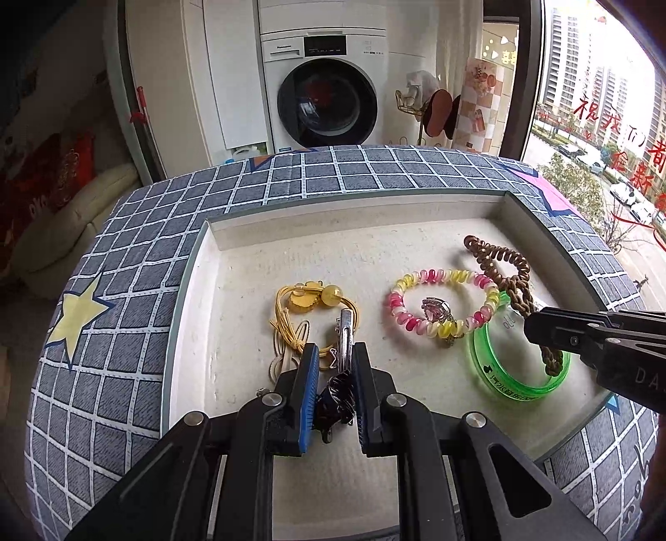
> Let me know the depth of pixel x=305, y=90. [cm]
93.3 cm
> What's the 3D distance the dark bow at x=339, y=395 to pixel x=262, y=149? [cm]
142.0 cm
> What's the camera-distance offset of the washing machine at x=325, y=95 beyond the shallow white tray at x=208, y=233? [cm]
75.4 cm
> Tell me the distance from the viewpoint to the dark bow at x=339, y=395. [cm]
11.4 cm
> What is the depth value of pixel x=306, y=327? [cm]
15.5 cm
